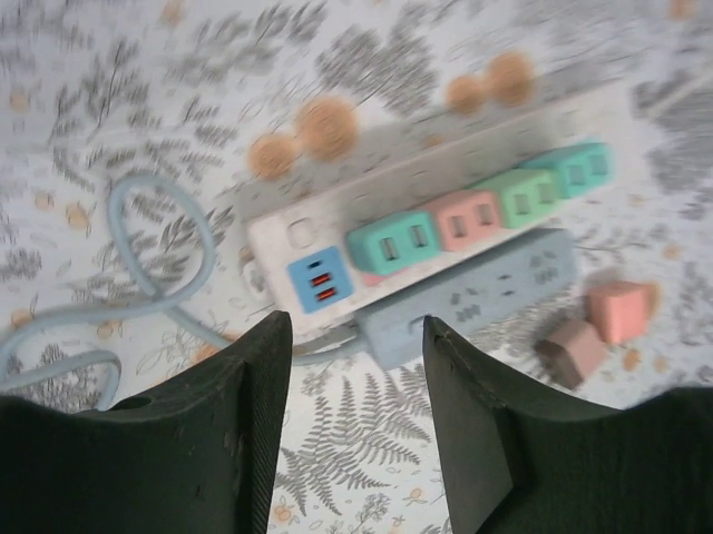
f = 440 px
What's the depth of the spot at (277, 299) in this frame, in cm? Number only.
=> 26.8
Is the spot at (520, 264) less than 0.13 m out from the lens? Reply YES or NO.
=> NO
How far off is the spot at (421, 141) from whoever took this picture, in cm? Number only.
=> 31.2
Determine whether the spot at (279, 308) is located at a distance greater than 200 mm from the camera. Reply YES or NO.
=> YES
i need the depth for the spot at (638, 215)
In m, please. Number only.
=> 0.381
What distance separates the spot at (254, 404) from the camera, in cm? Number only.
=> 9.6
